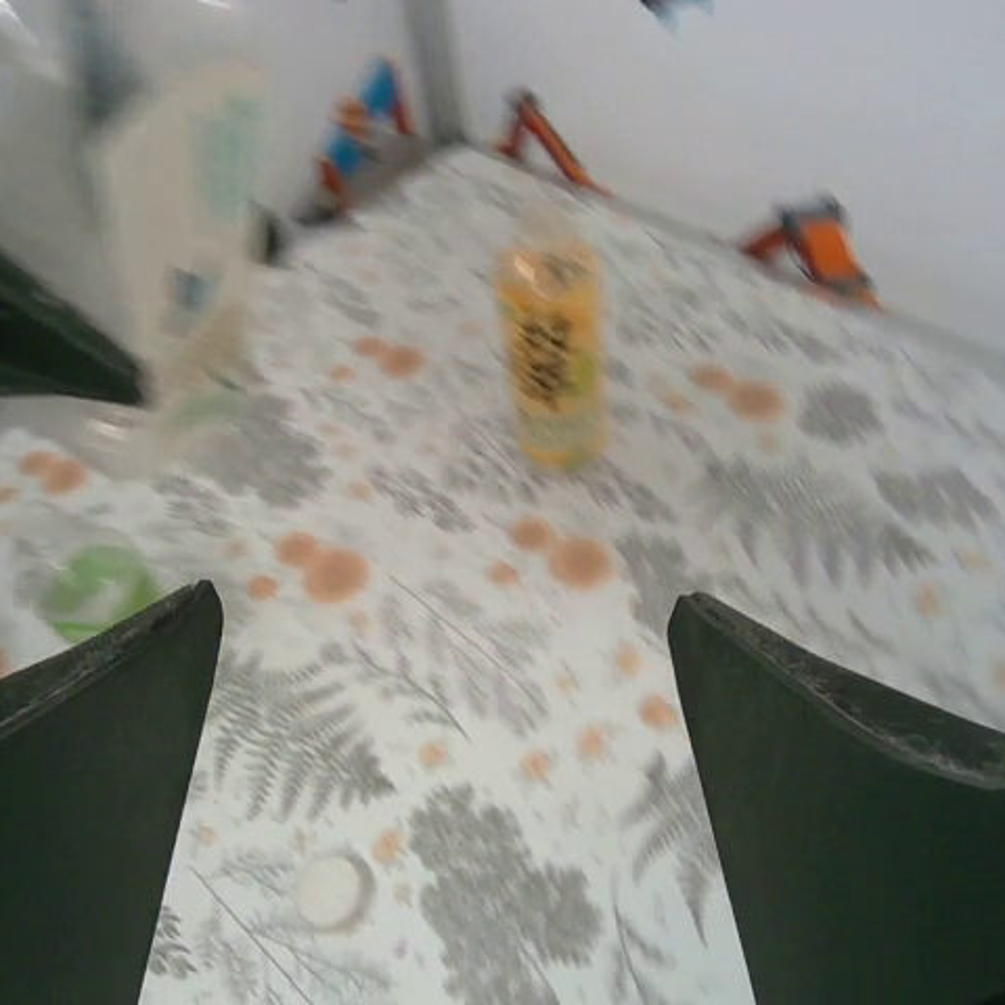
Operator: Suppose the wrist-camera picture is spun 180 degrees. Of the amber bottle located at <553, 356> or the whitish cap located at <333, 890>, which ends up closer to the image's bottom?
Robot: The amber bottle.
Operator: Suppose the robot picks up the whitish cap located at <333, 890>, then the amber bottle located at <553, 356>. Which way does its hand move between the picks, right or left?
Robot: Right.
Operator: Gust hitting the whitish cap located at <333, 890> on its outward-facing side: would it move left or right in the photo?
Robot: Right.
